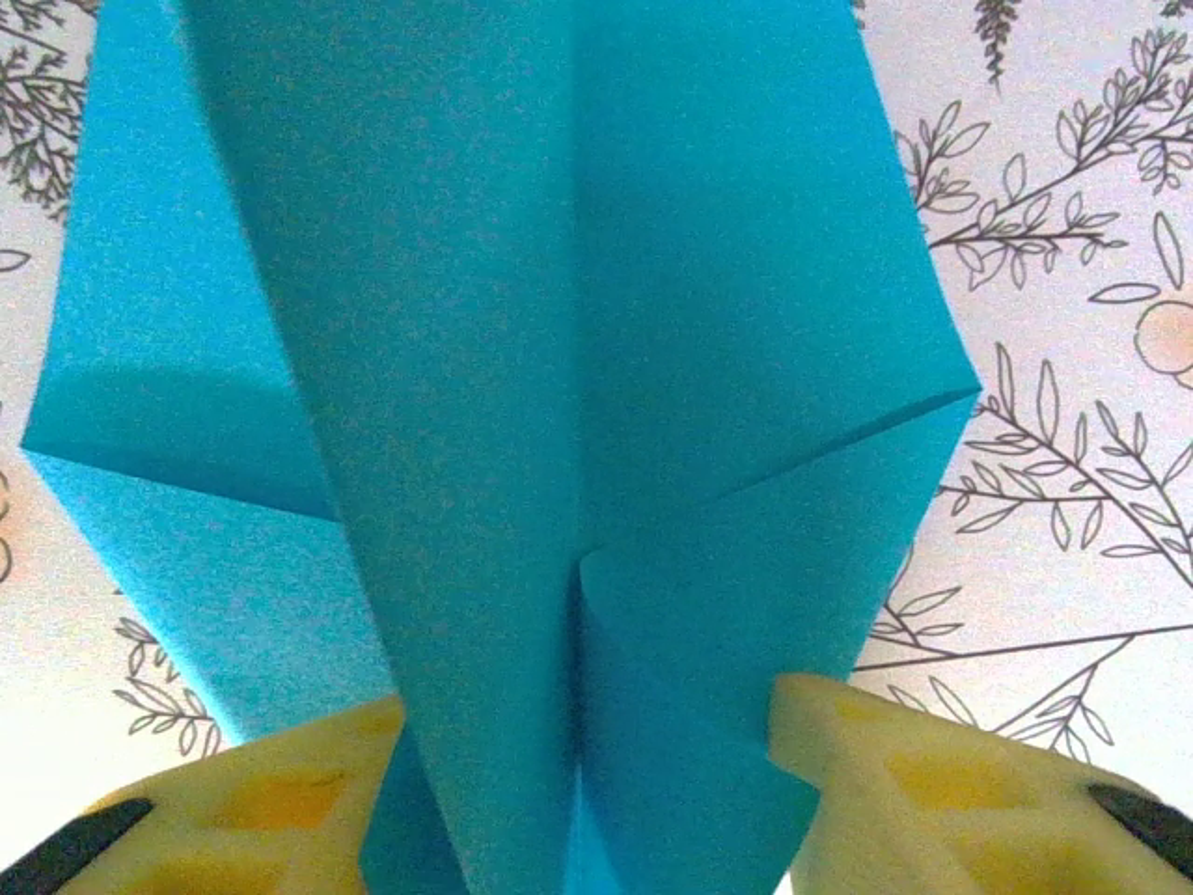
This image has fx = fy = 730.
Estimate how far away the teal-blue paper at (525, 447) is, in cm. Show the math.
Real size ~ 11.2 cm
Endpoints: (30, 447), (949, 447)
Size in pixels = 949 - 30 = 919 px
Depth = focal length * real size / size in pixels = 730 * 11.2 / 919 = 8.9 cm
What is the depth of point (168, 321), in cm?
8.5
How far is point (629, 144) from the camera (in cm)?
8.4
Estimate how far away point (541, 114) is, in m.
0.075
